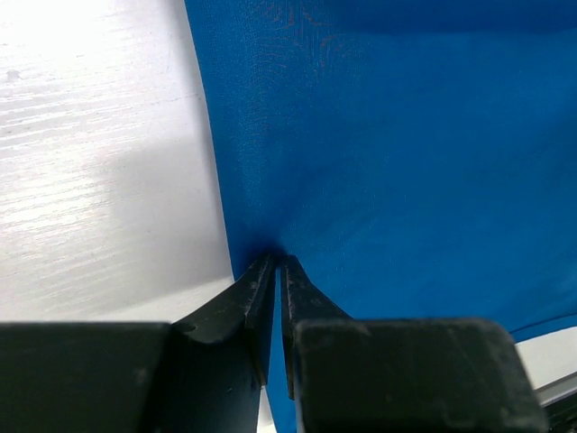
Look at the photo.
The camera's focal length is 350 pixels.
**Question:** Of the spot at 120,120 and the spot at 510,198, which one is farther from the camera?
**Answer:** The spot at 510,198.

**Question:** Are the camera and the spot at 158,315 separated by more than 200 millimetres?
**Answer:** No.

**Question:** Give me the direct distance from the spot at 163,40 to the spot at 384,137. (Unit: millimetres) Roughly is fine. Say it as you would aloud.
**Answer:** Eighty-four millimetres.

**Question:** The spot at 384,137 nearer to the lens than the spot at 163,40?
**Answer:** No.

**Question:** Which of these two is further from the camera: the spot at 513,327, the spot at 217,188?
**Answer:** The spot at 513,327.

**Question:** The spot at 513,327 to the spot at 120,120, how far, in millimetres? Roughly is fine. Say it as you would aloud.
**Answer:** Two hundred sixty-nine millimetres.

